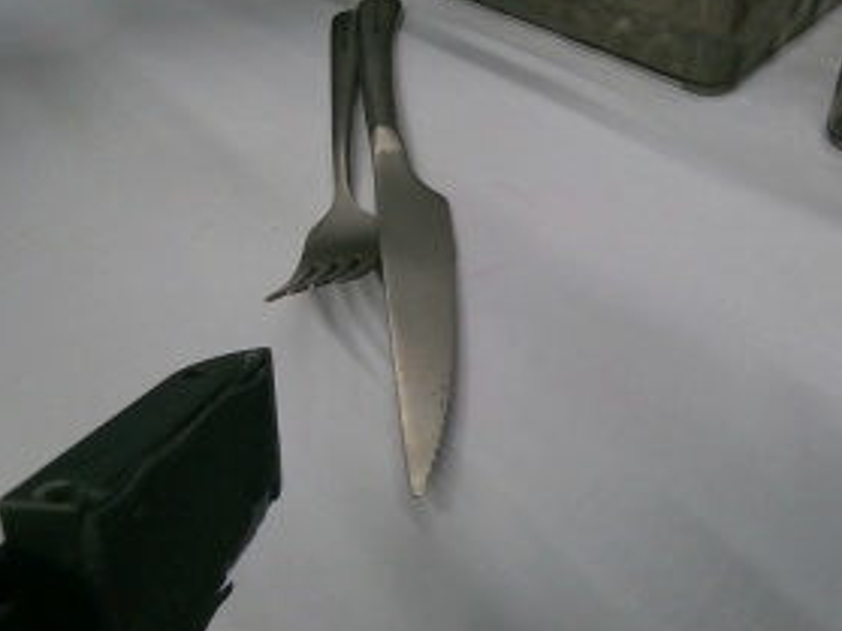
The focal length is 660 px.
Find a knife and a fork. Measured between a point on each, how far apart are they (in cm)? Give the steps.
Knife: pixel (414, 227), depth: about 18.5 cm
Fork: pixel (339, 249), depth: about 18.5 cm
Gap in the image plane: about 2.2 cm
Depth gap = 18.5 - 18.5 = 0.0 cm
Total distance = sqrt(gap in the image plane^2 + depth gap^2) = sqrt(2.2^2 + 0.0^2) = 2.2 cm
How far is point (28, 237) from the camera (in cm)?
21.0
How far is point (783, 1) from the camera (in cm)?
21.0
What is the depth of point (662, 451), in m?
0.137
